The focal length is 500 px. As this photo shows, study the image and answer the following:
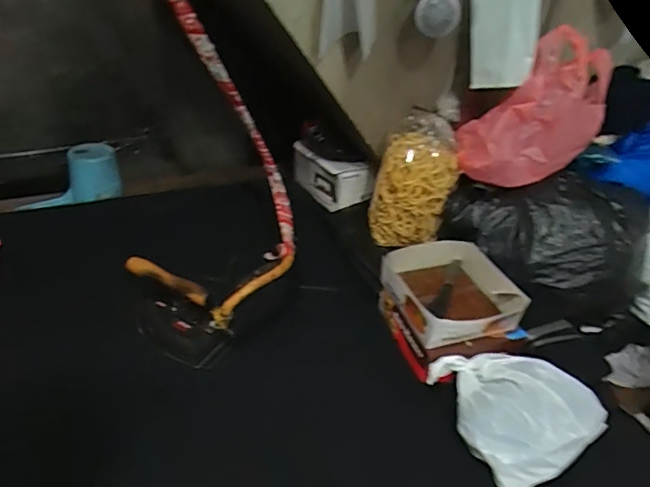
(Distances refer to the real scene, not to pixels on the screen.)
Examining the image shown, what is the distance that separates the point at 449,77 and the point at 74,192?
97.4 centimetres

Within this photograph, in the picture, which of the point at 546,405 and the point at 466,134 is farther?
the point at 466,134

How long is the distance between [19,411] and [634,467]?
3.334 ft

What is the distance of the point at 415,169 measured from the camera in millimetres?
1056

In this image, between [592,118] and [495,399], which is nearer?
[495,399]

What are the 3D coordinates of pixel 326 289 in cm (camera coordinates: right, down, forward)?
(0.2, 9.6, 103.3)

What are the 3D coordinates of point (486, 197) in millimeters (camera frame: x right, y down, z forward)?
(337, -96, 1045)

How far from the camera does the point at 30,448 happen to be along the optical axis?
0.84m

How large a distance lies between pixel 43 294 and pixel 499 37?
3.354ft

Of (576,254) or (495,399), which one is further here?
(576,254)

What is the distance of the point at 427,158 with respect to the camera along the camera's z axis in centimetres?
106.2

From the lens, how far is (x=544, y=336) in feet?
2.98

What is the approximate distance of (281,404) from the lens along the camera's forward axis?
0.90 metres

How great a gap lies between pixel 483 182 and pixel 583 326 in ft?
1.18

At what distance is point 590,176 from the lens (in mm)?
1092

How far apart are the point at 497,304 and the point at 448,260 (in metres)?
0.14

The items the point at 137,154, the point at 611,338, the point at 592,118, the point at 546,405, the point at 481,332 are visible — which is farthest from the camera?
the point at 137,154

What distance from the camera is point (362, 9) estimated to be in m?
0.97

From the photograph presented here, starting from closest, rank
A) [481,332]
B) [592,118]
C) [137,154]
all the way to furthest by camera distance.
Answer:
[481,332], [592,118], [137,154]

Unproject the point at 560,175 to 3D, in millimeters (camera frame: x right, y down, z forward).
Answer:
(494, -143, 1051)

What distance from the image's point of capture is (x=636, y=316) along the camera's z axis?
109.7 centimetres

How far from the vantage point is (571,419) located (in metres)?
0.73

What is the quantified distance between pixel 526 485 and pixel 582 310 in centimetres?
42.2
